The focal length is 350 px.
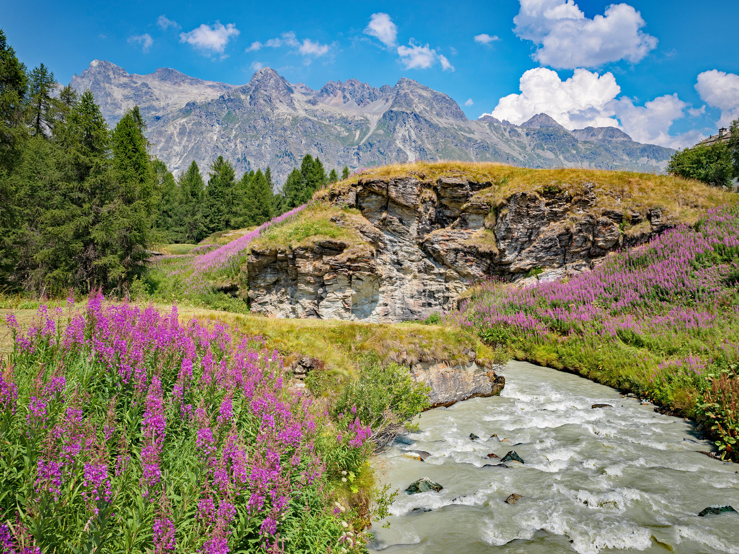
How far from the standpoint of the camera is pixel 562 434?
7.63 metres

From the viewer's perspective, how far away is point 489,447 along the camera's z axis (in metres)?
7.11

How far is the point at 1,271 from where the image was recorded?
15.6 meters

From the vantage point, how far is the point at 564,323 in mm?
13857

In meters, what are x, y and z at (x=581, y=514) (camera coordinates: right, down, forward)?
(3.08, 3.44, 5.03)

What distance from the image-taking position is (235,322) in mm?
8870

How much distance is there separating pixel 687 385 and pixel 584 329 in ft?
14.6

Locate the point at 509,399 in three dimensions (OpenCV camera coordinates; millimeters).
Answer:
(3939, 3432, 9797)

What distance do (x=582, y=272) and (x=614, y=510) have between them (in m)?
15.6

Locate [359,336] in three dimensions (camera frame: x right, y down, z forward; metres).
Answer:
(-0.26, 1.60, 9.46)

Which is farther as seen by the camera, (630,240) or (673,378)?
(630,240)

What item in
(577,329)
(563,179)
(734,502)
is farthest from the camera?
(563,179)

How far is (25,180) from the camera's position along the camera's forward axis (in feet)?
62.8

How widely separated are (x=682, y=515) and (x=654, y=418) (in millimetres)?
4018

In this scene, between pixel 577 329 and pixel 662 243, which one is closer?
pixel 577 329

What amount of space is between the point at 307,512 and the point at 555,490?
14.0 ft

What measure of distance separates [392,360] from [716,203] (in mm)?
19274

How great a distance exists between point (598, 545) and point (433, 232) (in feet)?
57.7

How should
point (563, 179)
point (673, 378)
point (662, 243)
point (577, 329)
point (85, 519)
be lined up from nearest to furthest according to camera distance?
1. point (85, 519)
2. point (673, 378)
3. point (577, 329)
4. point (662, 243)
5. point (563, 179)

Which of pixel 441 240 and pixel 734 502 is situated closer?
pixel 734 502

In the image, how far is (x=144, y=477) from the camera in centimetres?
270

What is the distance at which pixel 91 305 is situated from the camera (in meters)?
5.18

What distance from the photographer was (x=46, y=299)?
40.2ft
